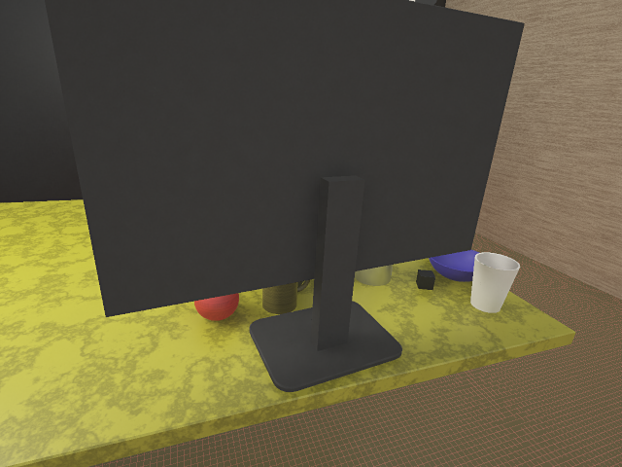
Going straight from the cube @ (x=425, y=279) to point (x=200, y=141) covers 559 millimetres.
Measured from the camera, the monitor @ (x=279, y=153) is 442 millimetres away.
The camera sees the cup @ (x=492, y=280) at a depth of 669 millimetres.
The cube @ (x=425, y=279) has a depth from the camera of 765 millimetres.
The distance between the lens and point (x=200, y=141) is 398 millimetres.
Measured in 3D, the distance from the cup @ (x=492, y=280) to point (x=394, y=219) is 261 millimetres.
